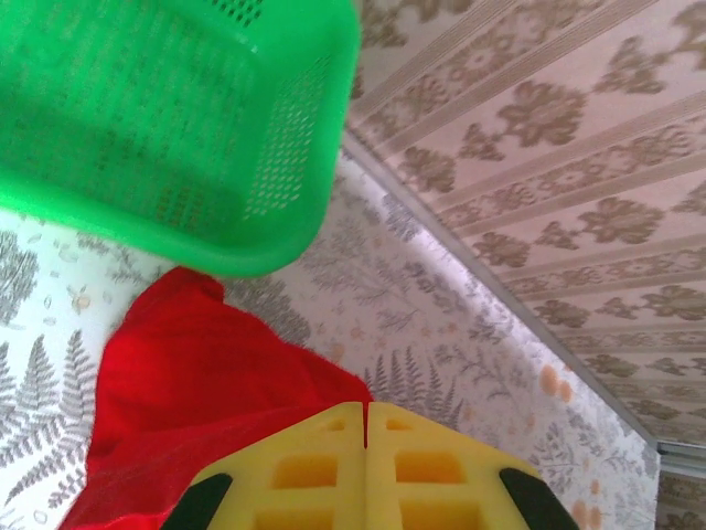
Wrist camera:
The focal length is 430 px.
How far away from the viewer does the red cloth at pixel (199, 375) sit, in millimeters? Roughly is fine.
~268 mm
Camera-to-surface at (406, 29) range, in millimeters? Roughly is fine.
~349 mm
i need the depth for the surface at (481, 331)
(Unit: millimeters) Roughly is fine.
~510 mm
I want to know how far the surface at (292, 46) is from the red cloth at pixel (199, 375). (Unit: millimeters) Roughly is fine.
~270 mm
